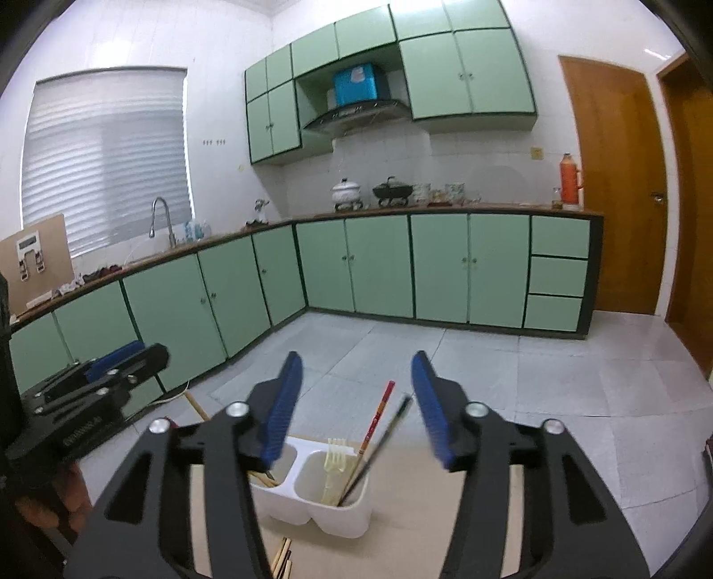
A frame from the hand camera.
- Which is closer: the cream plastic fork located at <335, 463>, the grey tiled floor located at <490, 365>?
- The cream plastic fork.
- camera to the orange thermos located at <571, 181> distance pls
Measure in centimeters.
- Roughly 114.9 centimeters.
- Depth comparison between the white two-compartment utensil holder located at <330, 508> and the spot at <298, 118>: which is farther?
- The spot at <298, 118>.
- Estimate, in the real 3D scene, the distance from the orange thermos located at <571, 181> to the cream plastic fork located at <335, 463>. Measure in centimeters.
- Roughly 177.2 centimeters.
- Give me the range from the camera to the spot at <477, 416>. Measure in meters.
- Roughly 0.076 meters.
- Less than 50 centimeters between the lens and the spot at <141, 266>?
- No.
